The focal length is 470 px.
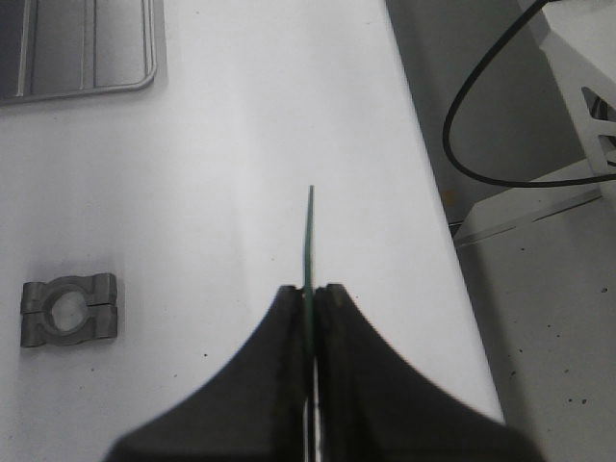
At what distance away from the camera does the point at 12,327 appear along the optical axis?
0.936ft

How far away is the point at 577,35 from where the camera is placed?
0.37 m

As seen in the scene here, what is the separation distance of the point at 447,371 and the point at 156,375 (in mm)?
171

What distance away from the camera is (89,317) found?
10.93 inches

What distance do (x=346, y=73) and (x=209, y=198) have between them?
139 millimetres

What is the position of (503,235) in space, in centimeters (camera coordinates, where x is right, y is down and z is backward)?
(30.3, 4.0, -73.8)

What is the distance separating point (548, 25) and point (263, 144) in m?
0.25

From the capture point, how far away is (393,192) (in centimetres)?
32.1

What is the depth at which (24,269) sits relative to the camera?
29.8 centimetres

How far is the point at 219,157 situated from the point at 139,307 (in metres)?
0.11

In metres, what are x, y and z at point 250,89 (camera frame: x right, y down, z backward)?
(-0.043, -0.088, -0.348)

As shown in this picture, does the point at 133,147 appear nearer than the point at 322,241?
No

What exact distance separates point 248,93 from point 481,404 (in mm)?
254

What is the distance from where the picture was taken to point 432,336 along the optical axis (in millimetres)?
288

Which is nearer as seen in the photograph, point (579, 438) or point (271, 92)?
point (271, 92)

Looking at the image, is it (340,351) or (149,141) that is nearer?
(340,351)

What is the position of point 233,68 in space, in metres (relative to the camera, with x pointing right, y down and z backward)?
(-0.056, -0.105, -0.354)

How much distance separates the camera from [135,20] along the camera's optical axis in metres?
0.36

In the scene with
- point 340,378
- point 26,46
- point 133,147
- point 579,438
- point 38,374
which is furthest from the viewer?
point 579,438

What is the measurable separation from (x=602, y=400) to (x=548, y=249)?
197 mm

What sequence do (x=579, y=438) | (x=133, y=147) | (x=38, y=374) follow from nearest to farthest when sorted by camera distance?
(x=38, y=374)
(x=133, y=147)
(x=579, y=438)

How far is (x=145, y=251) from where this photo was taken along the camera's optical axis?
0.30 m

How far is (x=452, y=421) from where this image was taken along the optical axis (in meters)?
0.06
